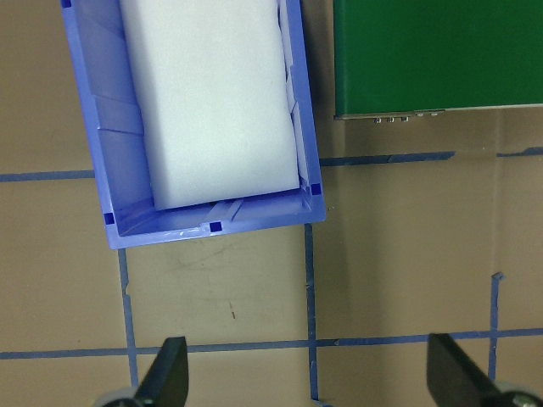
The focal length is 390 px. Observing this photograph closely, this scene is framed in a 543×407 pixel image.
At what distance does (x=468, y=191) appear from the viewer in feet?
1.616

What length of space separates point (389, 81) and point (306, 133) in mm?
118

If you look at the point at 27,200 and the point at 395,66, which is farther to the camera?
the point at 27,200

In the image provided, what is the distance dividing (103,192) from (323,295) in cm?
30.1

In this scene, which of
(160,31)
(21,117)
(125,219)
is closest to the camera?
(125,219)

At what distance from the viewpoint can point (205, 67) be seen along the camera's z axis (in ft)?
1.445

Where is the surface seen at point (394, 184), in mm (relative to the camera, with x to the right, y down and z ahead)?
(149, -25, 493)

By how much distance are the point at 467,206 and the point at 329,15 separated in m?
0.289

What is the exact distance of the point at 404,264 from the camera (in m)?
0.509

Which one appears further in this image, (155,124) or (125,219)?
(155,124)

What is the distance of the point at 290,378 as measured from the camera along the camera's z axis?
537 millimetres

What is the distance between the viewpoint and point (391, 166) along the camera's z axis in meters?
0.490

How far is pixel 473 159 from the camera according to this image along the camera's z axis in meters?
0.486

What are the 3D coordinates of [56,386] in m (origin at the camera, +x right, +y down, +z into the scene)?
(-0.306, 0.255, 0.547)

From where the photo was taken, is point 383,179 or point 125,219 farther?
point 383,179

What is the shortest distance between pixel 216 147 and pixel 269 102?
8.0cm

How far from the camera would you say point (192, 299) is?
523 millimetres

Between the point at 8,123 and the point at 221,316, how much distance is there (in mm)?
367

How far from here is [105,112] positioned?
0.372 m

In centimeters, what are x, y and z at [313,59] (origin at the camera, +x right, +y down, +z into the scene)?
(4.6, -17.3, 47.1)

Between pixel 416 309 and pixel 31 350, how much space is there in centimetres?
52.6

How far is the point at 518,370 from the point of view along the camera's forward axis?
52.8cm

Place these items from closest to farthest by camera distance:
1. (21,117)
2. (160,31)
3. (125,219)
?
1. (125,219)
2. (160,31)
3. (21,117)
